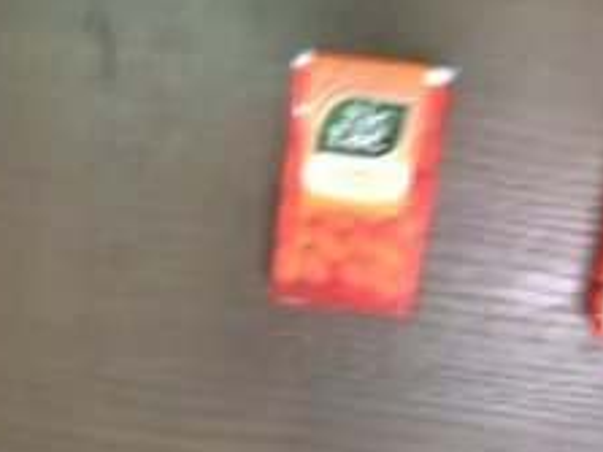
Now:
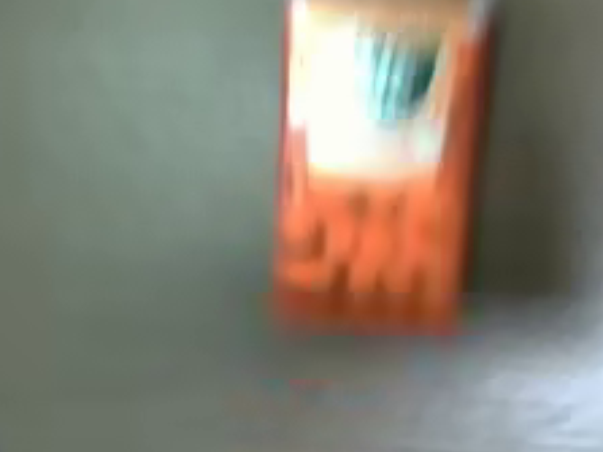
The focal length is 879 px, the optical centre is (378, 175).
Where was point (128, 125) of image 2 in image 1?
[488, 183]
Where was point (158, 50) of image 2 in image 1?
[520, 127]
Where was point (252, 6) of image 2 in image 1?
[597, 101]
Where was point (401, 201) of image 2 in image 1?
out of view
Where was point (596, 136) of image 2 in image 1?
out of view
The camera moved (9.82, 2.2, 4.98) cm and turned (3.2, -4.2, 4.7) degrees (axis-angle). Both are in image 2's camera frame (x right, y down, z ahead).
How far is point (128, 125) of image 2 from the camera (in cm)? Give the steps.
In image 1: (488, 183)
Lens distortion: small
Without the rotation = (488, 183) rotated by (-3.2, 4.2, -4.7) degrees = (557, 221)
Shift in x = 557 - 128 = 429 px
Pixels from centre = 557 - 378 = 179 px
Depth = (focal length * move right - pixels from centre * move ahead) / shift = (879 * 9.82 - 179 * 4.98) / 429 = (8631.78 - 891.42) / 429 = 7740.36 / 429 = 18.0 cm
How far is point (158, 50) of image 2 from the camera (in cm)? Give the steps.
In image 1: (520, 127)
Lens distortion: small
Without the rotation = (520, 127) rotated by (-3.2, 4.2, -4.7) degrees = (584, 161)
Shift in x = 584 - 158 = 426 px
Pixels from centre = 584 - 378 = 206 px
Depth = (focal length * move right - pixels from centre * move ahead) / shift = (879 * 9.82 - 206 * 4.98) / 426 = (8631.78 - 1025.88) / 426 = 7605.9 / 426 = 17.9 cm
